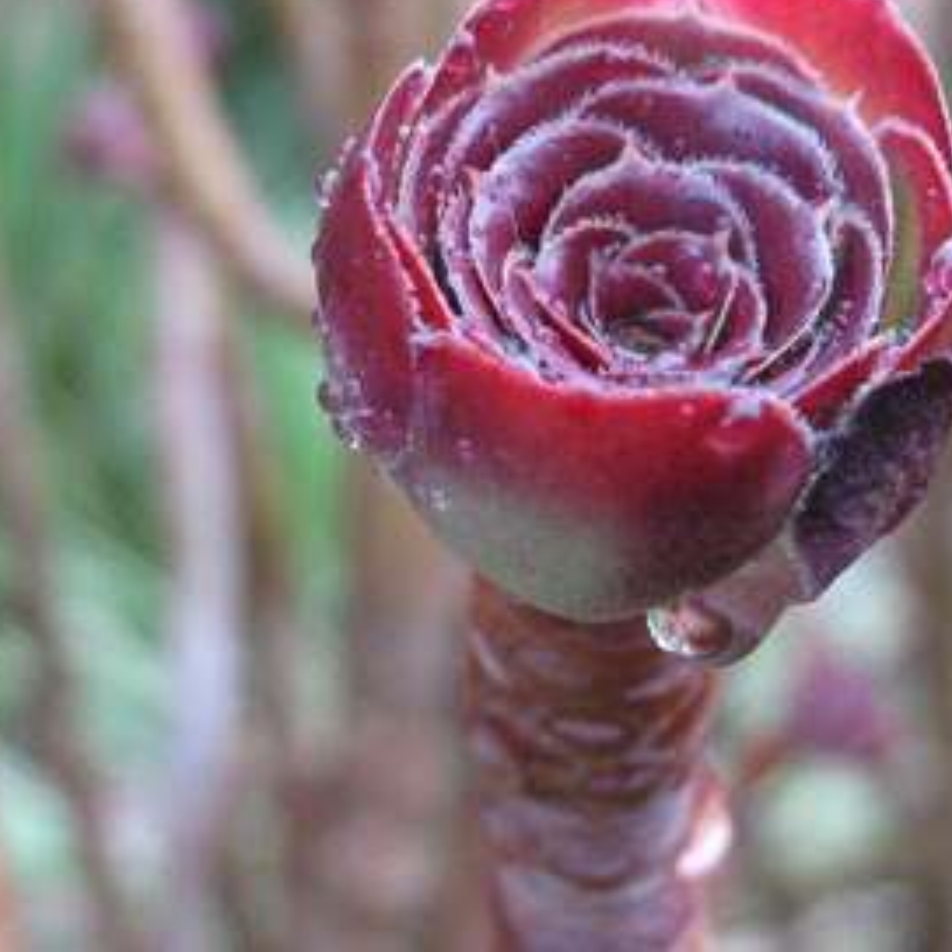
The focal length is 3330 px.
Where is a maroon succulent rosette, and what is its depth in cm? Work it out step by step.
Location: (652, 285)
Endpoints: (393, 481), (932, 68)
Span in pixels = √((932 − 393)² + (481 − 68)²) = 679 px
Real span ≈ 4.8 cm
Distance = focal length × real span ÷ span in pixels = 3330 × 4.8 ÷ 679 = 23.5 cm
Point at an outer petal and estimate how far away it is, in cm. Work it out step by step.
Location: (596, 481)
Endpoints: (407, 456), (789, 509)
Span in pixels = √((789 − 407)² + (509 − 456)²) = 386 px
Real span ≈ 2.7 cm
Distance = focal length × real span ÷ span in pixels = 3330 × 2.7 ÷ 386 = 23.3 cm
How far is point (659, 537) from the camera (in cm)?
23.1
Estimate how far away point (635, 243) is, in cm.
24.0
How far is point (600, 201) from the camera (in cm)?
24.2
